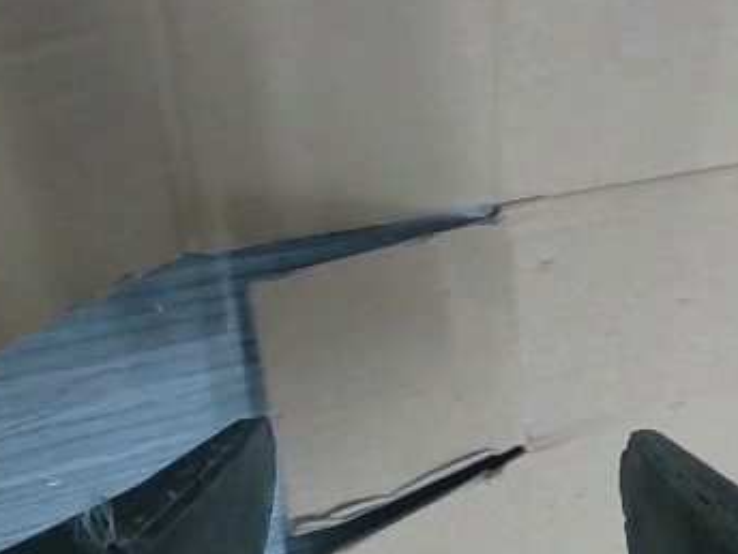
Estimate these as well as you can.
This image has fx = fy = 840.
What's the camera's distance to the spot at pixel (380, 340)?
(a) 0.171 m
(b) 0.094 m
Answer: (a)
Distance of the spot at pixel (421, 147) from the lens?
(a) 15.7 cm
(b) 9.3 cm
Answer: (a)
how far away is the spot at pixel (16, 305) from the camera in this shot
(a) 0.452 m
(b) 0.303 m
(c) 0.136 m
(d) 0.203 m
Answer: (c)
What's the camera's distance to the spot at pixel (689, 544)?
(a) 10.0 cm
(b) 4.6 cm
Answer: (a)
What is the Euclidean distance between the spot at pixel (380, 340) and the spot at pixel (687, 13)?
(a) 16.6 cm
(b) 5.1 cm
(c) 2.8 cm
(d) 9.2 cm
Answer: (d)
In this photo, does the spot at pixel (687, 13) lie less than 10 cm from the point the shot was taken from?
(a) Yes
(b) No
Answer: (b)
